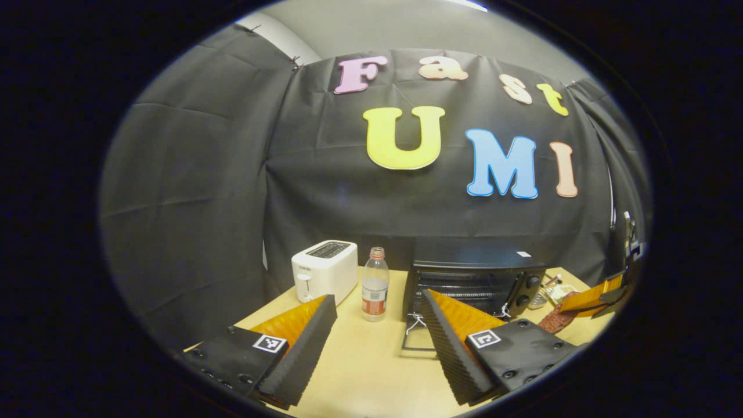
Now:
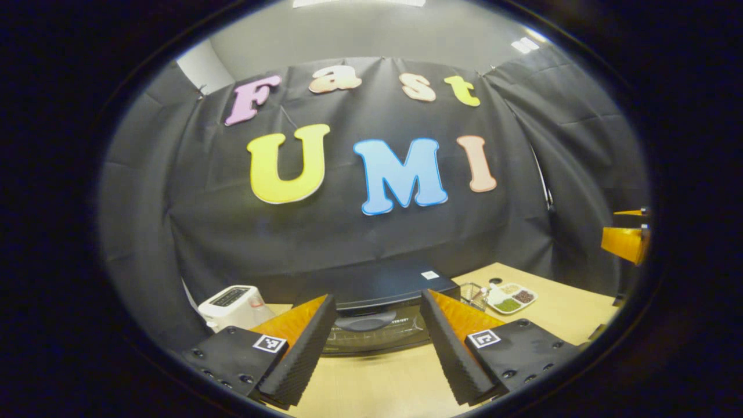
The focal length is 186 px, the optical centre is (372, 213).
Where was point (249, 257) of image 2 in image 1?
[349, 216]
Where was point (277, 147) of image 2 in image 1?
[395, 119]
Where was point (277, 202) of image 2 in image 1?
[393, 167]
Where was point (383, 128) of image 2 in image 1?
[489, 121]
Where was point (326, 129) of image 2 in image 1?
[442, 111]
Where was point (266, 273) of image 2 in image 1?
[365, 233]
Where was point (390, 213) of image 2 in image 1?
[489, 197]
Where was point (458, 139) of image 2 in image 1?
[551, 144]
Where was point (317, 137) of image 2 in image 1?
[434, 117]
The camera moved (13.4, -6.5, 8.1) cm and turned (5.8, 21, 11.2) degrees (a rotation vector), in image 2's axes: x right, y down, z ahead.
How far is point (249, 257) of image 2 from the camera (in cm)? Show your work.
In image 1: (349, 216)
Lens distortion: too large to triangulate
Depth by eye ≈ 60.7 cm
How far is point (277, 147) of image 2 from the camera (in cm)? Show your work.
In image 1: (395, 119)
Lens distortion: too large to triangulate
Depth by eye ≈ 64.0 cm
